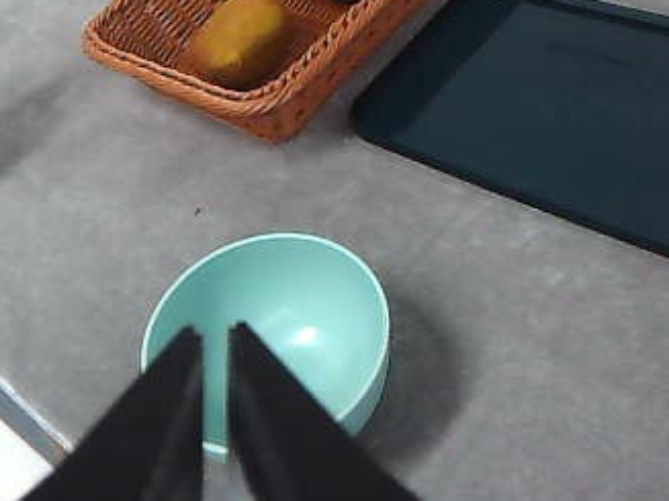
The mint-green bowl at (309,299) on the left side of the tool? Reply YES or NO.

NO

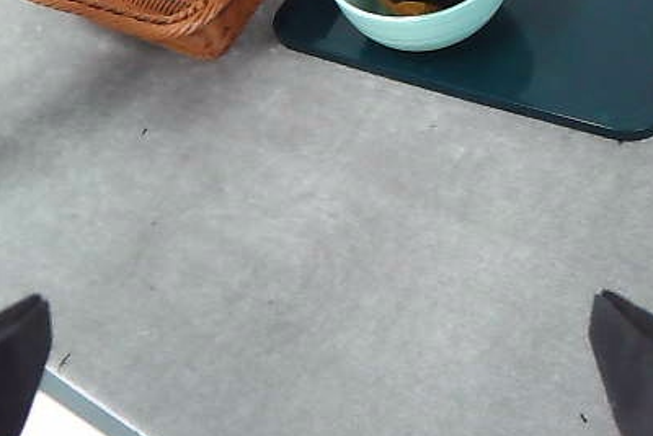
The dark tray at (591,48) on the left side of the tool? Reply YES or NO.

NO

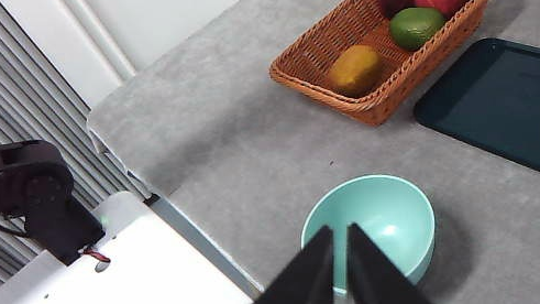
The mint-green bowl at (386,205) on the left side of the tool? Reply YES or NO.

NO

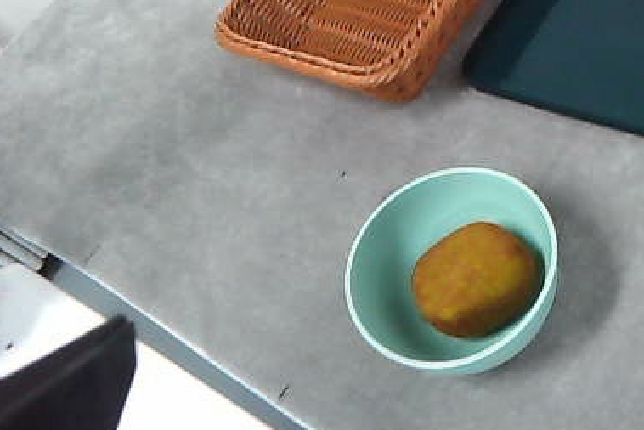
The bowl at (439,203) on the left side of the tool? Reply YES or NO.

NO

